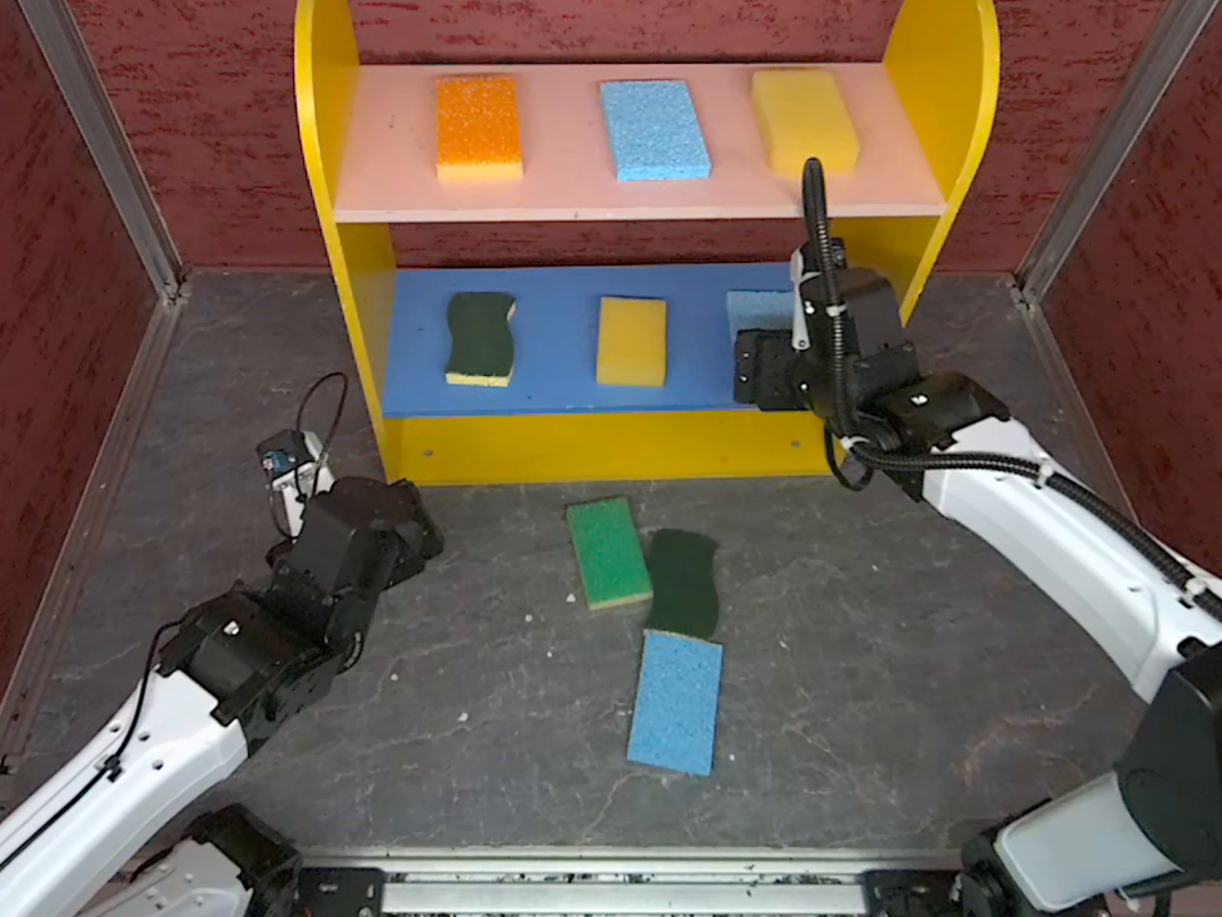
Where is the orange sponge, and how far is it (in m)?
(480, 132), 0.746 m
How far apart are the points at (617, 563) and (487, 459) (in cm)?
19.3
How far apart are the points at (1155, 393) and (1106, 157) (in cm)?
28.9
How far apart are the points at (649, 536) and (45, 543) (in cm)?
66.9
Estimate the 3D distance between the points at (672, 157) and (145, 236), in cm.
78.8
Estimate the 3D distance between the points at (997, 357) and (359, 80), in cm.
85.6
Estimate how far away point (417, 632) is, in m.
0.927
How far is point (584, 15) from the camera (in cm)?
96.9
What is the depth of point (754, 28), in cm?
97.3
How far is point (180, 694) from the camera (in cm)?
51.5
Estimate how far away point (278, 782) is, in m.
0.837
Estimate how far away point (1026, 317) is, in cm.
124.4
